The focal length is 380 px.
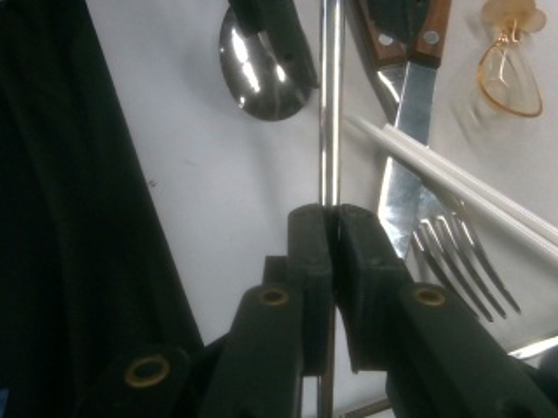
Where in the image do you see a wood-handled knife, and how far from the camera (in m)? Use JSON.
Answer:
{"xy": [410, 131], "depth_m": 0.148}

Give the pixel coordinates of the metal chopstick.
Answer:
[328,105]

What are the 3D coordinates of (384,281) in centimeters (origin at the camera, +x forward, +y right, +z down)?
(6.9, 1.9, 1.3)

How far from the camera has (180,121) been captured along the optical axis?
158mm

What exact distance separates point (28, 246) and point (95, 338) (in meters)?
0.055

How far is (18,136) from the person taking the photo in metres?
0.209

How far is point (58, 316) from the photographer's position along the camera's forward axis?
0.607 ft

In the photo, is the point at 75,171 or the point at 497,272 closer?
the point at 497,272

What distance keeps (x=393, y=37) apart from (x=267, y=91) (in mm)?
56

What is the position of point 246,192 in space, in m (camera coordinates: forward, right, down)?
(0.152, -0.013, -0.007)

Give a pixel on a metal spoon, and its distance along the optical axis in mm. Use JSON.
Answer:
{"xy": [264, 79], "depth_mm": 154}

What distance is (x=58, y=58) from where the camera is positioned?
0.231m

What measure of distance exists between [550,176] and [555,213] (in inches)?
0.61

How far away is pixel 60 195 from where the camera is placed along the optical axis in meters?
0.201

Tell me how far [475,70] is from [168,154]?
5.34 inches

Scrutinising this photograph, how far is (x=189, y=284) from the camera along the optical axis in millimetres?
145

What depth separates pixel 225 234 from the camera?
0.488 feet

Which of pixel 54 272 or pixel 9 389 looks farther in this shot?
pixel 54 272

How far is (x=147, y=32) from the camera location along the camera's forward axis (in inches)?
6.59

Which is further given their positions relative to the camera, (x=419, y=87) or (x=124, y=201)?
(x=124, y=201)
